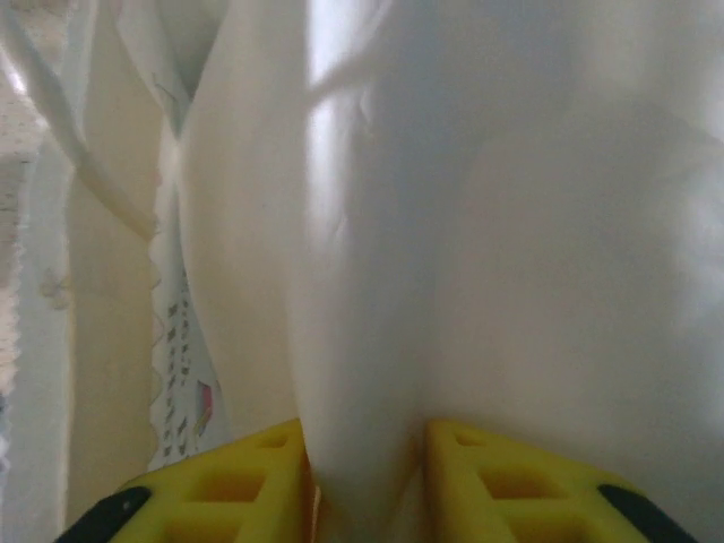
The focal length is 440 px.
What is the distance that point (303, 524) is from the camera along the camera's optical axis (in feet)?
0.251

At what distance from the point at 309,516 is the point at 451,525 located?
30 mm

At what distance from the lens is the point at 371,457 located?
0.077 m

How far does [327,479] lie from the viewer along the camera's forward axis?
77mm

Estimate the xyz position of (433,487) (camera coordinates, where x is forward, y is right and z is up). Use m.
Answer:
(0.079, 0.013, -0.038)

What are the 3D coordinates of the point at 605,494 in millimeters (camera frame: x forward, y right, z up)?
(60, 33, -30)

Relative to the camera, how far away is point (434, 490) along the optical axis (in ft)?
0.255

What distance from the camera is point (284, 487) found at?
2.55 inches

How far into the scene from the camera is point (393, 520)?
0.261 ft

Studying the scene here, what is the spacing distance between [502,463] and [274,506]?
0.036 metres

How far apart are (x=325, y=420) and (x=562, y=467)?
3.9 cm

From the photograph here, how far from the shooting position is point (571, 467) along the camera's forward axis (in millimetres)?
68

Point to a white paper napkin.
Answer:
(373,283)

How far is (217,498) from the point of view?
0.232ft

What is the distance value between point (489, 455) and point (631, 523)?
0.87 inches
